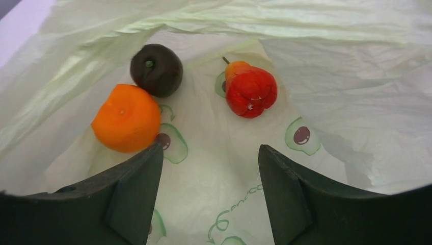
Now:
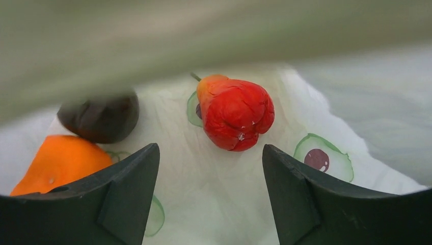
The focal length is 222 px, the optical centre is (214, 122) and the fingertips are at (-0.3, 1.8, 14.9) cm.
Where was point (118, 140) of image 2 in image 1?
[166, 96]
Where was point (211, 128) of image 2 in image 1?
[230, 97]
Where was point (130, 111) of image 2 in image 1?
[177, 77]
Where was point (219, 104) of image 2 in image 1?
[239, 81]
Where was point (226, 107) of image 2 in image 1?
[243, 83]
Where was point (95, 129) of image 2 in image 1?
[154, 85]
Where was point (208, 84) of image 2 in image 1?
[234, 67]
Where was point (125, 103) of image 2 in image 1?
[176, 71]
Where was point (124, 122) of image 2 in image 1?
[172, 84]
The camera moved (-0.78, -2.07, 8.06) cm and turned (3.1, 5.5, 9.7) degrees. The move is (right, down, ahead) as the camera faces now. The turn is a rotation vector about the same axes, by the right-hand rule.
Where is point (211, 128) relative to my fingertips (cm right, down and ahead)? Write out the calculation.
Match in image 1: (230, 97)
Lens distortion: small
Corrected for the turn = (230, 97) rotated by (-3.1, -5.5, -9.7) degrees = (205, 109)
Disparity in y = 109 - 128 = -19 px
Pixels from centre = 109 - 122 = -13 px
Depth = (focal length * move down - pixels from centre * move ahead) / disparity = (222 * (-2.07) - (-13) * 8.06) / (-19) = (-459.54 - (-104.78)) / (-19) = -354.76 / (-19) = 18.7 cm
Right of the camera = (x - centre x) * depth / focal length = (211 - 214) * 18.7 / 222 = -0.3 cm
Down from the camera = (y - centre y) * depth / focal length = (128 - 122) * 18.7 / 222 = 0.5 cm
From the fingertips = (right, down, depth) - fingertips = (-0.3, 0.5, 18.7) - (-0.3, 1.8, 14.9) = (0.0, -1.3, 3.8) cm
Between the fingers? no
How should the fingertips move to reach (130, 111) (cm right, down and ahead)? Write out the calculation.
Match in image 1: (177, 77)
Lens distortion: small
Corrected for the turn = (177, 77) rotated by (-3.1, -5.5, -9.7) degrees = (149, 97)
Disparity in x = 149 - 130 = 19 px
Pixels from centre = 149 - 214 = -65 px
Depth = (focal length * move right - pixels from centre * move ahead) / disparity = (222 * (-0.78) - (-65) * 8.06) / 19 = (-173.16 - (-523.9)) / 19 = 350.74 / 19 = 18.5 cm
Right of the camera = (x - centre x) * depth / focal length = (130 - 214) * 18.5 / 222 = -7.0 cm
Down from the camera = (y - centre y) * depth / focal length = (111 - 122) * 18.5 / 222 = -0.9 cm
From the fingertips = (right, down, depth) - fingertips = (-7.0, -0.9, 18.5) - (-0.3, 1.8, 14.9) = (-6.7, -2.7, 3.6) cm
Between the fingers? no
